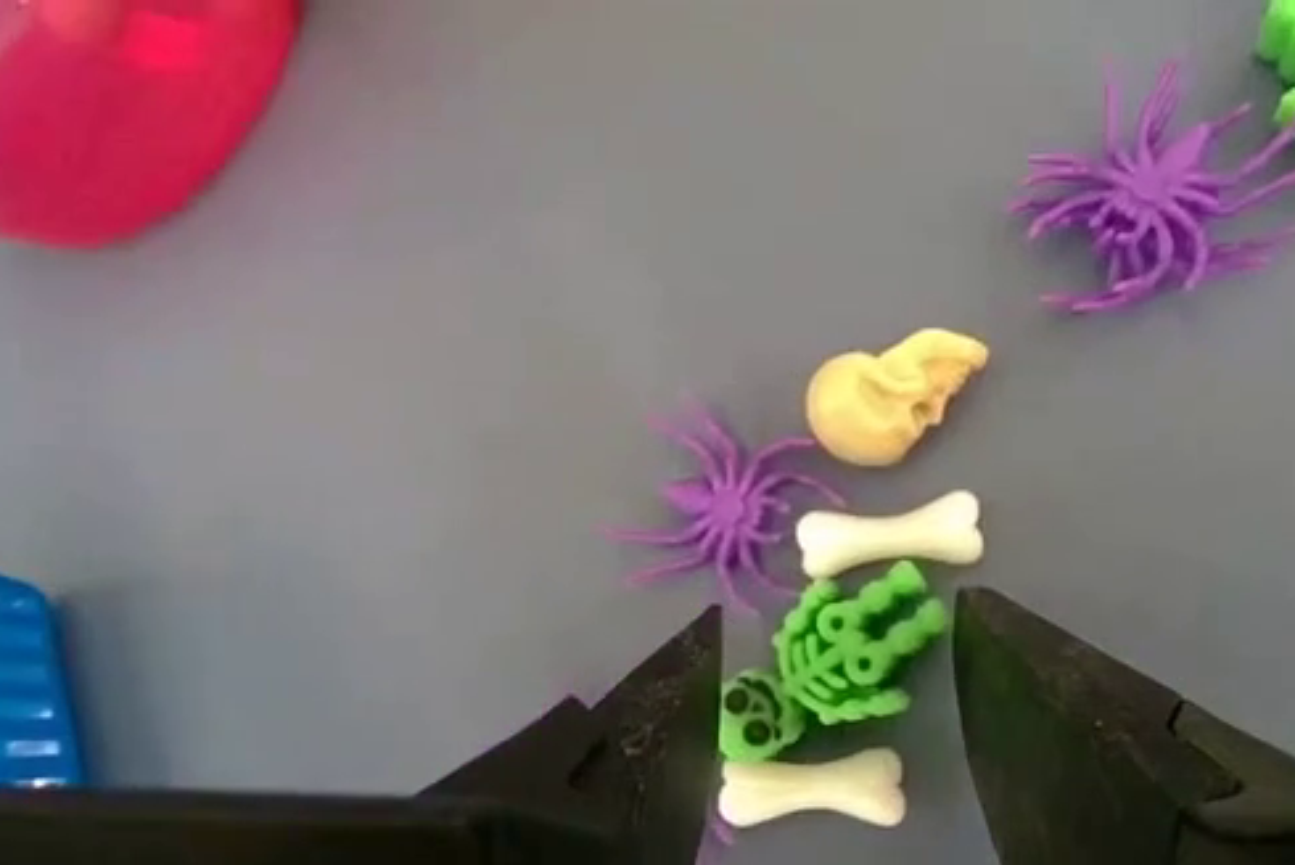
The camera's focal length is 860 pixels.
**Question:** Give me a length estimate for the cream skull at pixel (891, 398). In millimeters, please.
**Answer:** 22 millimeters

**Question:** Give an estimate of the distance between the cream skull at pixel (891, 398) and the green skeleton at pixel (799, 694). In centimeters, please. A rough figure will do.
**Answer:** 4 centimeters

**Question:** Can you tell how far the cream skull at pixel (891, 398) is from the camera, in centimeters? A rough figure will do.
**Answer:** 11 centimeters

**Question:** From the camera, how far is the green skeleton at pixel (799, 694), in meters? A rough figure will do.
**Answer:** 0.11 meters

